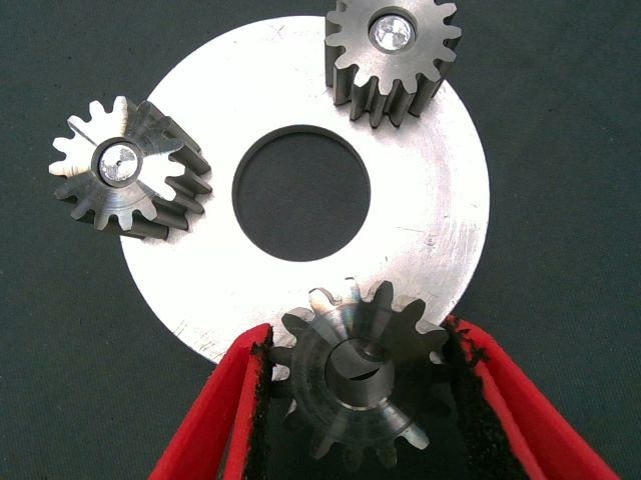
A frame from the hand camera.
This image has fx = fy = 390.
Depth to the smaller gear at pixel 361,391, please.
Answer:
I'd estimate 0.088 m.
Depth reading at the round silver plate at pixel 441,200?
Answer:
That's 0.144 m.
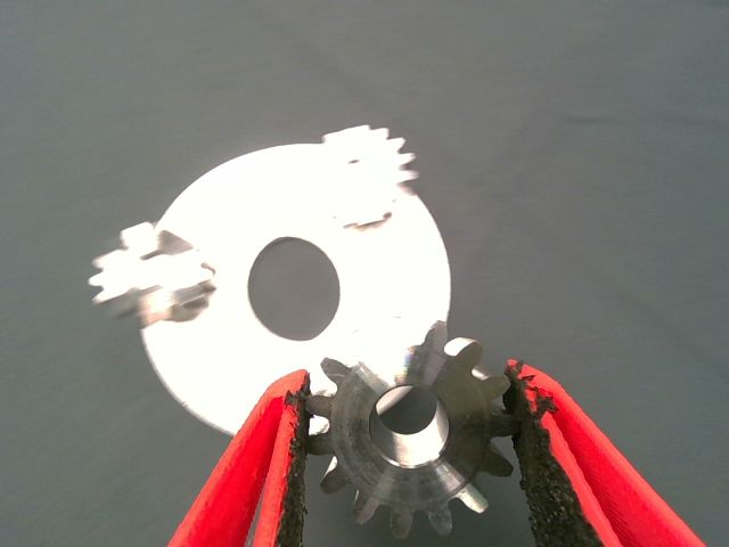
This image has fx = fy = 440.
Depth to the plate at pixel 376,285, please.
Answer:
I'd estimate 0.207 m.
Depth reading at the smaller gear at pixel 410,439?
Answer:
That's 0.094 m.
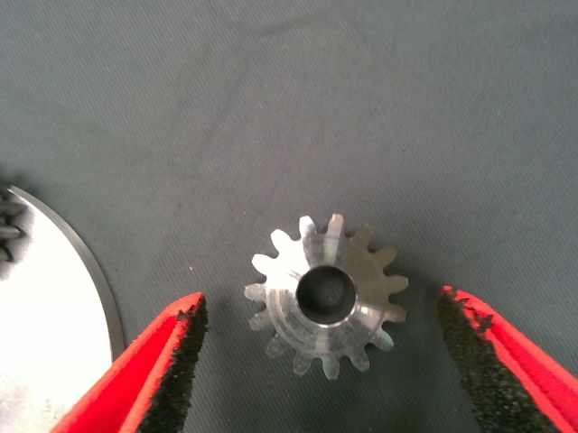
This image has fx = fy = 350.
Depth to point 155,27, please.
Answer:
I'd estimate 0.118 m.
Depth reading at the smaller gear at pixel 326,293?
Answer:
That's 0.105 m.
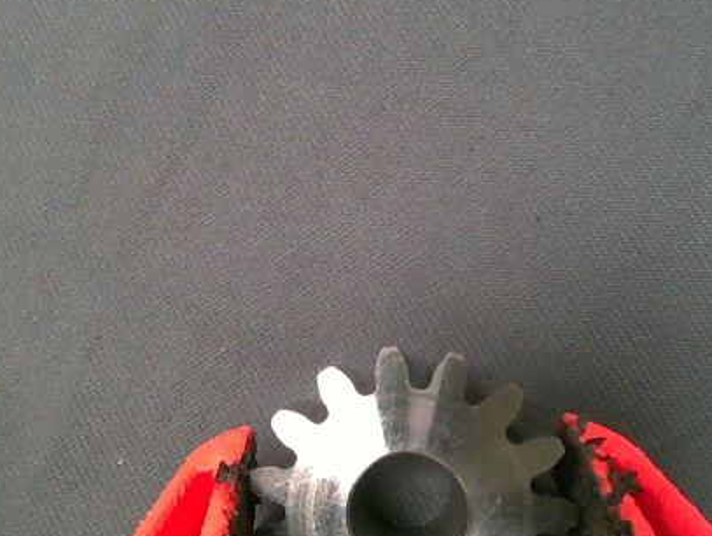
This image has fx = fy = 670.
Depth to point 516,508, please.
Answer:
I'd estimate 0.082 m.
Depth reading at point 7,4?
Answer:
That's 0.115 m.
